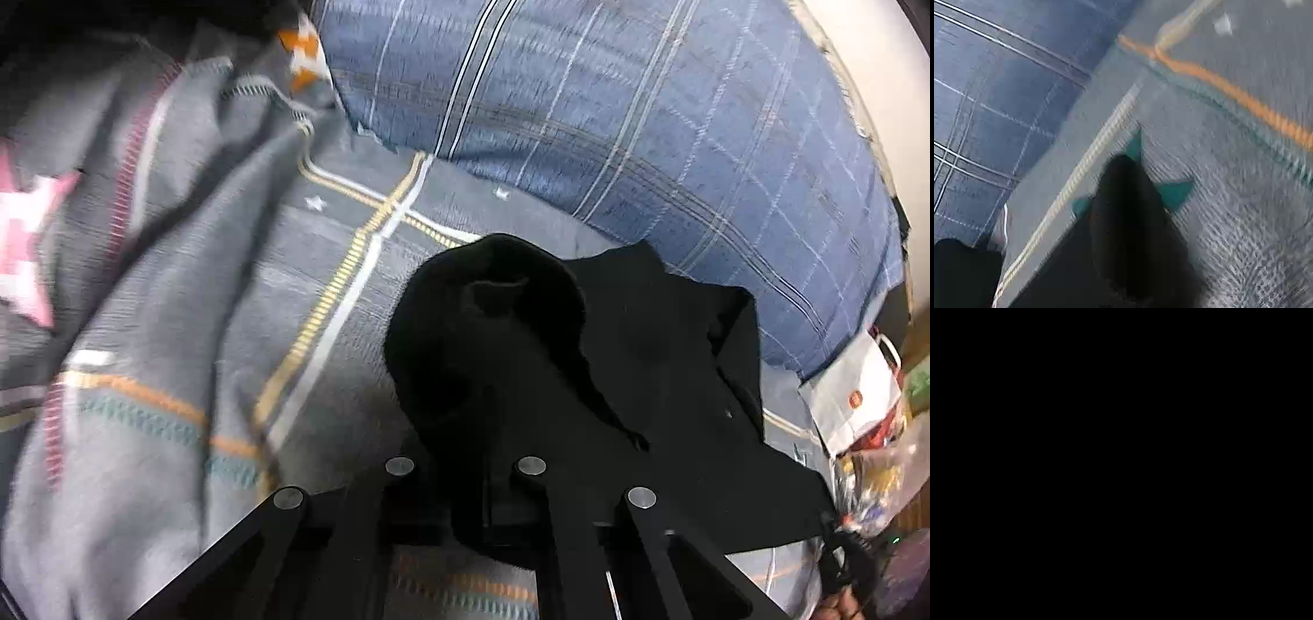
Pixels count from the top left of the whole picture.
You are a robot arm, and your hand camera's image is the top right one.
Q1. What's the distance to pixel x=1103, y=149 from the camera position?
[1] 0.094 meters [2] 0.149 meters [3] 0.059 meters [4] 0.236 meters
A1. 4

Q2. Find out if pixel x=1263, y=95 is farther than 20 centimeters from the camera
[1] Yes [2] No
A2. 2

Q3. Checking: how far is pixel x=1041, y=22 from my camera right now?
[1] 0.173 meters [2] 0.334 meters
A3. 2

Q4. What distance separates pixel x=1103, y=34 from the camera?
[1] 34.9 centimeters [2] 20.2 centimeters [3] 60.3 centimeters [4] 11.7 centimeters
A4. 1

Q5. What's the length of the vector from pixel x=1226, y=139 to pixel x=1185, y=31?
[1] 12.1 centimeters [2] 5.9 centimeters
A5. 1

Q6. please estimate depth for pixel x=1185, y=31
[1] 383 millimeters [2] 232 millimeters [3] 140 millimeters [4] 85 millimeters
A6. 2

